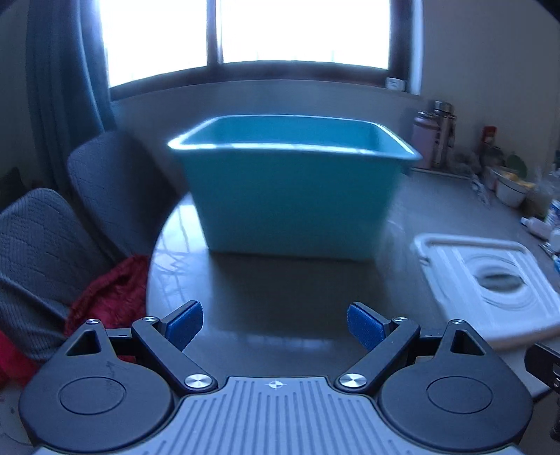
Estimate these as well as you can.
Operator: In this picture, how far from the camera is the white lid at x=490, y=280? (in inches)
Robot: roughly 12.8 inches
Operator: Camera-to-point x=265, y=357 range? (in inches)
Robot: roughly 10.4 inches
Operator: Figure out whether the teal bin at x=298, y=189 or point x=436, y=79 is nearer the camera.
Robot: the teal bin at x=298, y=189
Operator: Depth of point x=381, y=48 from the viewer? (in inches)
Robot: roughly 29.4 inches
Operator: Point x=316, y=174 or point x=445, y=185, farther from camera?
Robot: point x=445, y=185
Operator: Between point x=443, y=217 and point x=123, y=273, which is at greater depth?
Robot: point x=123, y=273
